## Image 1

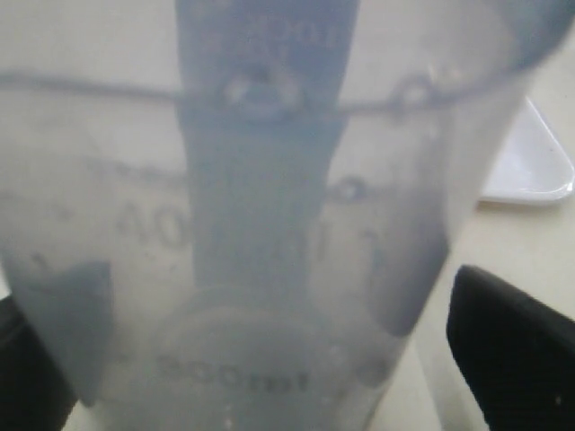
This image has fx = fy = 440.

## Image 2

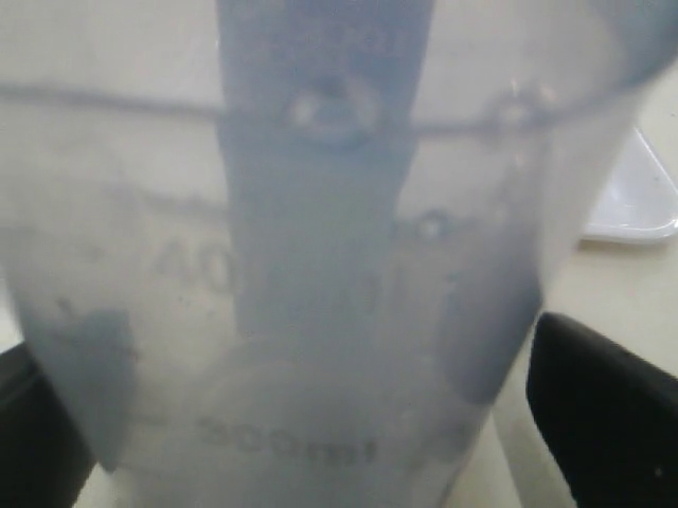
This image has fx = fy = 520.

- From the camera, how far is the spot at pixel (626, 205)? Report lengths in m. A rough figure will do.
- 0.22 meters
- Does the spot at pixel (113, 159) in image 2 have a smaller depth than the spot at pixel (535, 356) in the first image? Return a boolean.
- False
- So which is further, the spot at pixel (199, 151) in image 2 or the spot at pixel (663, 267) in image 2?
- The spot at pixel (199, 151) in image 2
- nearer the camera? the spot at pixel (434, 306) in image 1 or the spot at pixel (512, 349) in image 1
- The spot at pixel (512, 349) in image 1
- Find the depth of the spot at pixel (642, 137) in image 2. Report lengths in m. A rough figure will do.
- 0.26 meters
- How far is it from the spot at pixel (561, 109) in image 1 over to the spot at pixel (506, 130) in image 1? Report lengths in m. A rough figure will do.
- 0.05 meters
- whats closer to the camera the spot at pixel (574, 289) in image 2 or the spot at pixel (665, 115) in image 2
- The spot at pixel (574, 289) in image 2
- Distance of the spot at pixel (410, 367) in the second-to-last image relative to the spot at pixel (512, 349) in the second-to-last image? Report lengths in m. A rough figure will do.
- 0.07 meters
